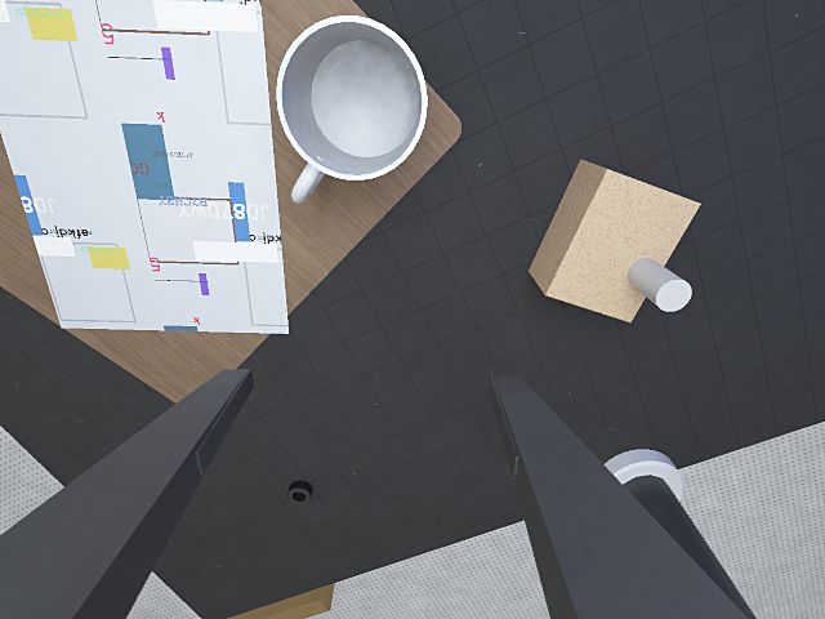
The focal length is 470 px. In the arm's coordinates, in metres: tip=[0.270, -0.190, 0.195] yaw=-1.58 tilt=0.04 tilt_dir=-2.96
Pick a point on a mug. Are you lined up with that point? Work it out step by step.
Mug: pixel (349, 101)
Going straight down, the gripper lands at: (394, 193)
Error right in the picture ≈ -0.034 m
Error up in the picture ≈ 0.069 m
Picture right, in the arm's axes = (cos(yaw), sin(yaw)) = (cos(-1.58), sin(-1.58)) = (-0.009, -1.000)
Picture up, in the arm's axes = (-sin(yaw), cos(yaw)) = (1.000, -0.009)
Move = error right × picture right + error up × picture up = -0.034 × (-0.009, -1.000) + 0.069 × (1.000, -0.009) = (0.069, 0.033) m
Target = tip + move = (0.270, -0.190) + (0.069, 0.033) = (0.339, -0.157) m
Distance to move = √(0.069² + 0.033²) = 0.076 m
Lined up (within 0.02 m)? 0.076 ≥ 0.02, so no
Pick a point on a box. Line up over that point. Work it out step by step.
Box: pixel (607, 239)
Going straight down, the gripper lands at: (394, 193)
Error right in the picture ≈ 0.159 m
Error up in the picture ≈ -0.020 m
Picture right, in the arm's axes = (cos(yaw), sin(yaw)) = (cos(-1.58), sin(-1.58)) = (-0.009, -1.000)
Picture up, in the arm's axes = (-sin(yaw), cos(yaw)) = (1.000, -0.009)
Move = error right × picture right + error up × picture up = 0.159 × (-0.009, -1.000) + (-0.020) × (1.000, -0.009) = (-0.021, -0.159) m
Target = tip + move = (0.270, -0.190) + (-0.021, -0.159) = (0.249, -0.349) m
Distance to move = √((-0.021)² + (-0.159)²) = 0.160 m
Already lined up (within 0.02 m)? 0.160 ≥ 0.02, so no
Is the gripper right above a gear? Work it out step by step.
Gear: pixel (299, 497)
Going straight down, the gripper lands at: (394, 193)
Error right in the picture ≈ -0.104 m
Error up in the picture ≈ -0.335 m
Picture right, in the arm's axes = (cos(yaw), sin(yaw)) = (cos(-1.58), sin(-1.58)) = (-0.009, -1.000)
Picture up, in the arm's axes = (-sin(yaw), cos(yaw)) = (1.000, -0.009)
Move = error right × picture right + error up × picture up = -0.104 × (-0.009, -1.000) + (-0.335) × (1.000, -0.009) = (-0.334, 0.107) m
Target = tip + move = (0.270, -0.190) + (-0.334, 0.107) = (-0.064, -0.083) m
Distance to move = √((-0.334)² + 0.107²) = 0.351 m
Lined up (within 0.02 m)? 0.351 ≥ 0.02, so no
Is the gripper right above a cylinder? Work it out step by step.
Cylinder: pixel (659, 284)
Going straight down, the gripper lands at: (394, 193)
Error right in the picture ≈ 0.181 m
Error up in the picture ≈ -0.039 m
Picture right, in the arm's axes = (cos(yaw), sin(yaw)) = (cos(-1.58), sin(-1.58)) = (-0.009, -1.000)
Picture up, in the arm's axes = (-sin(yaw), cos(yaw)) = (1.000, -0.009)
Move = error right × picture right + error up × picture up = 0.181 × (-0.009, -1.000) + (-0.039) × (1.000, -0.009) = (-0.041, -0.181) m
Target = tip + move = (0.270, -0.190) + (-0.041, -0.181) = (0.229, -0.371) m
Distance to move = √((-0.041)² + (-0.181)²) = 0.186 m
Lined up (within 0.02 m)? 0.186 ≥ 0.02, so no
